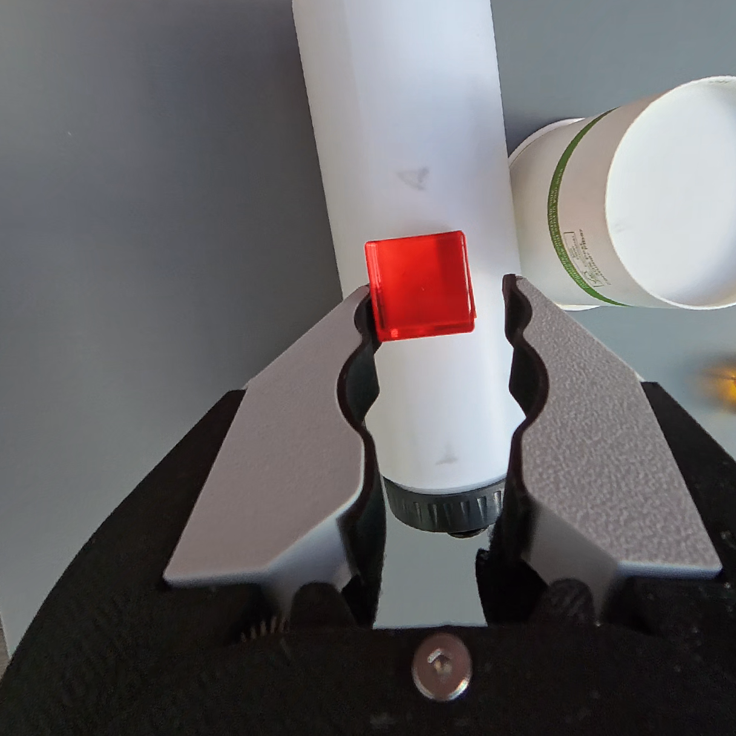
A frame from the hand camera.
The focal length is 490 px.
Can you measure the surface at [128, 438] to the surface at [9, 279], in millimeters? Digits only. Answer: 88
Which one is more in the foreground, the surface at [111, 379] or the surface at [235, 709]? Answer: surface at [235, 709]
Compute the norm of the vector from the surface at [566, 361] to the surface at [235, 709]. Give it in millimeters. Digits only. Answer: 75
